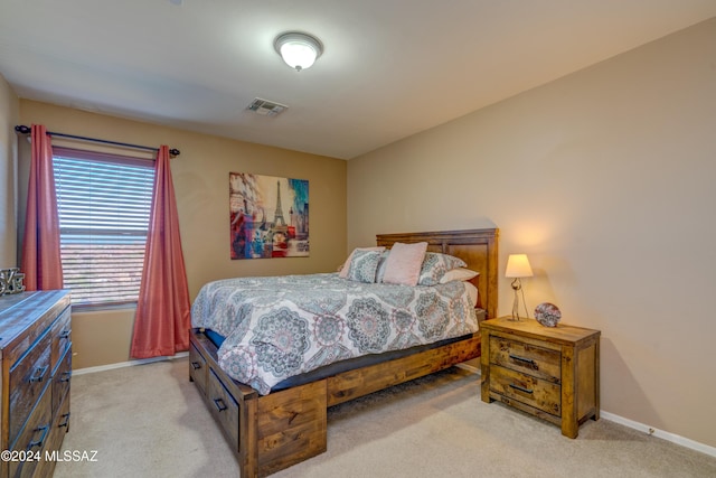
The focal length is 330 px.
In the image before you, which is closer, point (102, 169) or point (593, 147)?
point (593, 147)

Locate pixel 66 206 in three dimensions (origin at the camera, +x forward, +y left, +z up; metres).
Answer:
(3.15, 2.80, 0.31)

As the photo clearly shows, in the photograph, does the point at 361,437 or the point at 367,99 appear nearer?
the point at 361,437

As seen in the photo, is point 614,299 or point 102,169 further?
point 102,169

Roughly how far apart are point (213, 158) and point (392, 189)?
2.23 metres

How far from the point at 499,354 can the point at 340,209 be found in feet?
10.4

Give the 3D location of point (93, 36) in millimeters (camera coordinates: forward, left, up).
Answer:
(2066, 1671, 1279)

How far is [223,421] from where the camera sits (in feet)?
6.57

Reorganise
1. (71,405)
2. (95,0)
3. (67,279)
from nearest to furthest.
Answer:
1. (95,0)
2. (71,405)
3. (67,279)

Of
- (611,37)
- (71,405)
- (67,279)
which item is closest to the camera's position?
(611,37)

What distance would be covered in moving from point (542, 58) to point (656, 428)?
8.49 ft

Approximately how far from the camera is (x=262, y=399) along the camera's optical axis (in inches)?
67.8

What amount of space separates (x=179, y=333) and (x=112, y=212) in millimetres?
1434

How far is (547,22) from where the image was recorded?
1.96m

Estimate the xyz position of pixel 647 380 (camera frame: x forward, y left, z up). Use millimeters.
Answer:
(2152, -1903, -927)

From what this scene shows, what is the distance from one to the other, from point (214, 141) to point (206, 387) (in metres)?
2.81

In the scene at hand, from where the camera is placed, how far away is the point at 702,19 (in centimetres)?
196

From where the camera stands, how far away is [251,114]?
3320 mm

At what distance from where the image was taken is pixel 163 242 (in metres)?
3.49

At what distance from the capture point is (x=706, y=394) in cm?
194

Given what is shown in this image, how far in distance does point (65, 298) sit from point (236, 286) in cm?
108

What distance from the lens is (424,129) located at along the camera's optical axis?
3758 mm

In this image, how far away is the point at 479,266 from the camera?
3.17 meters
